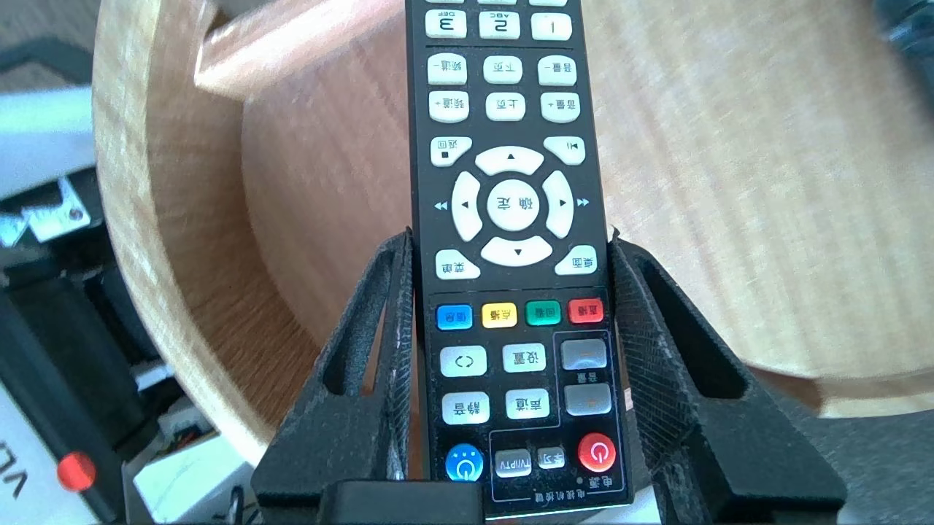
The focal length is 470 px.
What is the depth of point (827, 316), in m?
0.230
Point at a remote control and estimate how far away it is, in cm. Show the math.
Position in the image: (516, 332)
Edge pixels: (415, 262), (605, 246)
Size in pixels = √((605 - 415)² + (262 - 246)²) = 191 px
Actual size ≈ 4.6 cm
Distance = focal length × actual size / size in pixels = 470 × 4.6 / 191 = 11.3 cm
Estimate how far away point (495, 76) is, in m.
0.117
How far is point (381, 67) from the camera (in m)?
0.287
